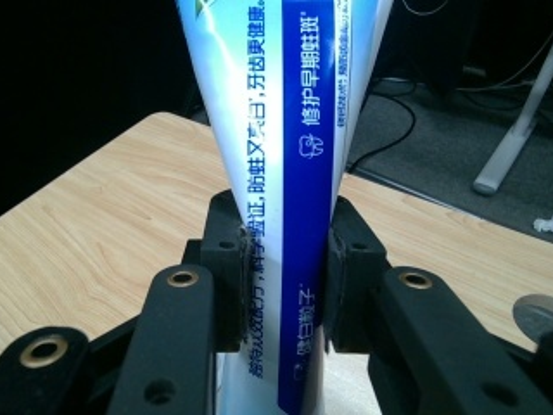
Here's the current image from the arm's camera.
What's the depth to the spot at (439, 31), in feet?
Around 4.6 feet.
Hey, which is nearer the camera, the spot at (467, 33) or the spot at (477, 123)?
The spot at (467, 33).
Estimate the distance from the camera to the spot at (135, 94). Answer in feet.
Around 3.4 feet.
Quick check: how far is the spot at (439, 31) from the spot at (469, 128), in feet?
Around 1.3 feet.
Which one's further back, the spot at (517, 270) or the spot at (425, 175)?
The spot at (425, 175).
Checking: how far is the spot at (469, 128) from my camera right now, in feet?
Around 5.1 feet.
